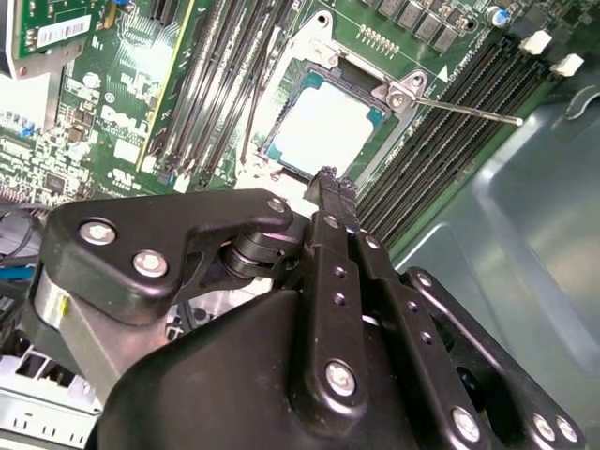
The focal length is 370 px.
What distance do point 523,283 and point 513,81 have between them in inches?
3.94

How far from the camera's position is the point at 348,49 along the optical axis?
18.1 centimetres

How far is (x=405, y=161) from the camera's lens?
213 mm

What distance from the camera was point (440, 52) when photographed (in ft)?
0.591

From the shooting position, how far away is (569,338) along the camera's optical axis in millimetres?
134

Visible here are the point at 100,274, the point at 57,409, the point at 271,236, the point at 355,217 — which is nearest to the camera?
the point at 100,274

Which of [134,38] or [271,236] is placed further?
[134,38]

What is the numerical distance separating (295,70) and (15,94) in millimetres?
148

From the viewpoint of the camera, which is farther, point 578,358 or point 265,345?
point 578,358

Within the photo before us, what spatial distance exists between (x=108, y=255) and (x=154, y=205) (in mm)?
21

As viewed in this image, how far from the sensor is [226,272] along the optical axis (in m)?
0.109

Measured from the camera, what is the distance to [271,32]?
176 millimetres

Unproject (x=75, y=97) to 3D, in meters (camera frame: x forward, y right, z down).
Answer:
(0.201, -0.122, -0.068)

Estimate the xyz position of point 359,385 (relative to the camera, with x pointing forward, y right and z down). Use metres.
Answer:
(0.063, 0.010, 0.027)

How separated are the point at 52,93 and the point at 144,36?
61mm

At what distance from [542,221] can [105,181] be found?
9.54 inches

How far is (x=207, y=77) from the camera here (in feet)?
0.620

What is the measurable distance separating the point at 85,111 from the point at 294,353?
0.656 feet

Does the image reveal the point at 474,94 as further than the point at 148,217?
Yes

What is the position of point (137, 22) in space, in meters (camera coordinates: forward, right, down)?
(0.178, -0.078, -0.097)

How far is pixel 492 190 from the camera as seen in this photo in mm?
205

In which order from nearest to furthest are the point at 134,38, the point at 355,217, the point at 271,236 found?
the point at 271,236, the point at 355,217, the point at 134,38

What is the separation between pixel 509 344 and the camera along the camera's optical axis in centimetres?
15.4
